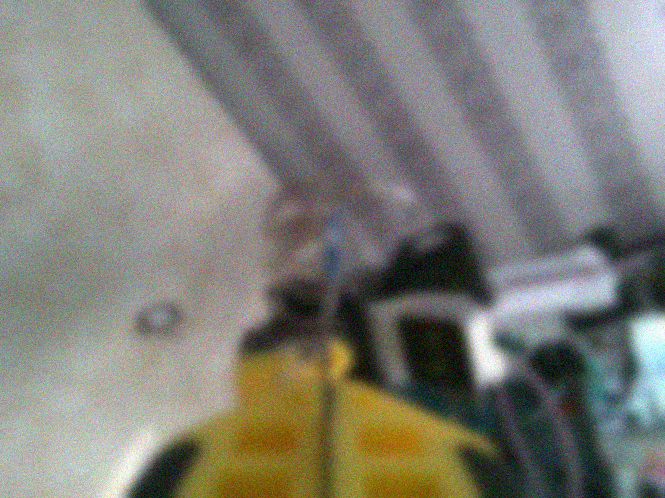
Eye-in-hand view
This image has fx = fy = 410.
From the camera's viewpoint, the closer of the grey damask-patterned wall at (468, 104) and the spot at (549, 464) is the grey damask-patterned wall at (468, 104).
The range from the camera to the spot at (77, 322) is 35.9 centimetres.
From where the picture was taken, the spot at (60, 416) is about 32.2 centimetres away.
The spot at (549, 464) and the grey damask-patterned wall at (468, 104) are 347.7 centimetres apart.
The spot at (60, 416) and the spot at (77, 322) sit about 7.9 centimetres from each other.
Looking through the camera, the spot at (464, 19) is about 58.6 centimetres away.
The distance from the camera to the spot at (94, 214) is 41.1 centimetres.
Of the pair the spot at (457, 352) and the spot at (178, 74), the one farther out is the spot at (178, 74).
